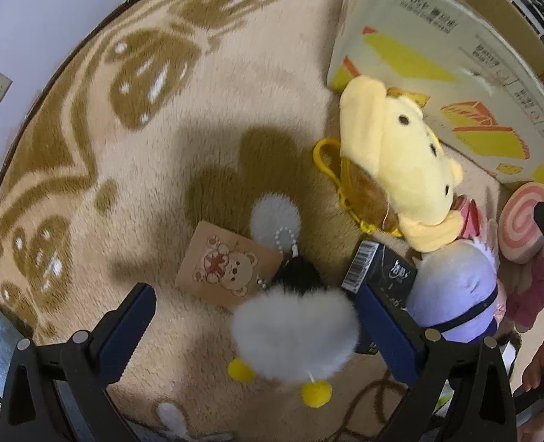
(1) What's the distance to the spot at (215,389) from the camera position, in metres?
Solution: I'd say 0.135 m.
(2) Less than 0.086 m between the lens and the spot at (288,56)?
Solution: No
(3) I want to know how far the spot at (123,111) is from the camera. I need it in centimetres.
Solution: Approximately 15.1 cm.
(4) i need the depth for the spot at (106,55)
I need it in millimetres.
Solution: Its depth is about 144 mm.
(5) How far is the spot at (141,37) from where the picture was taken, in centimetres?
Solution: 14.5 cm.
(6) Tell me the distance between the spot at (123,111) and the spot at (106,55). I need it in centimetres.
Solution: About 7.7 cm.
